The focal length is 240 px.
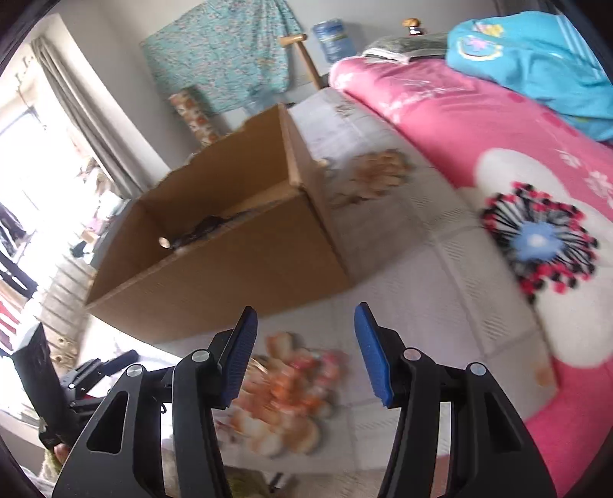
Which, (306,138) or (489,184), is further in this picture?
(306,138)

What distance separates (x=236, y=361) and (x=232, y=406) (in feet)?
0.464

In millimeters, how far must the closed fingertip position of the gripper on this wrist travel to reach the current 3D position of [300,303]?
77

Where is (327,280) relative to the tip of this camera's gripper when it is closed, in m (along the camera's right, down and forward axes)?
(0.017, -0.015, 0.052)

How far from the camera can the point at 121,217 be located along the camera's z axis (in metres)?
1.259

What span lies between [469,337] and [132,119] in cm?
206.8

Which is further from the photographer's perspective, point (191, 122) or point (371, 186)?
point (191, 122)

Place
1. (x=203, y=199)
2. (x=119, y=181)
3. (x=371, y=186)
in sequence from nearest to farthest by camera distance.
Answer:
(x=371, y=186) < (x=203, y=199) < (x=119, y=181)

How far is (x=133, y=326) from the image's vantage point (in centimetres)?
21.6

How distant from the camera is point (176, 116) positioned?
65.62 inches

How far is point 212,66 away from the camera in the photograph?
1.412 meters

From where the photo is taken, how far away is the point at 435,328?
5.39 inches

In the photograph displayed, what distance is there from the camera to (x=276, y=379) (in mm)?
177

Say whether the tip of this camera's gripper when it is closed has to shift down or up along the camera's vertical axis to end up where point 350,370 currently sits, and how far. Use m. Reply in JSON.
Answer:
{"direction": "down", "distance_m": 0.051}

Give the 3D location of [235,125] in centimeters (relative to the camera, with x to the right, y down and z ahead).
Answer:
(-63.9, -119.0, 188.5)

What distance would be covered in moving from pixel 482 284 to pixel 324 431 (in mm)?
154

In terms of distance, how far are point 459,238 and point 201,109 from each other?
2.212 m

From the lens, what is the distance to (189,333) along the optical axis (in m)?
0.235

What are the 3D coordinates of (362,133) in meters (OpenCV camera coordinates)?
(0.089, -0.185, 0.321)

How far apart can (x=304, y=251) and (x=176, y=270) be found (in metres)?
0.089

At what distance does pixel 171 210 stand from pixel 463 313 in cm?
41.7

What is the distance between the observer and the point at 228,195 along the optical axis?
351mm

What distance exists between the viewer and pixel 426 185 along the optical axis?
0.670 ft

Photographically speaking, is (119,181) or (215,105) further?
(215,105)

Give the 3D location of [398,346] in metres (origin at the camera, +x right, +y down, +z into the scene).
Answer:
(0.036, 0.035, 0.080)

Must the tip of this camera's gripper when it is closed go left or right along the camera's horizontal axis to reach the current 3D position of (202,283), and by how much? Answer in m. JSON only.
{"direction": "left", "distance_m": 0.075}

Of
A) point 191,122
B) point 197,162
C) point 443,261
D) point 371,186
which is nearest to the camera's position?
point 443,261
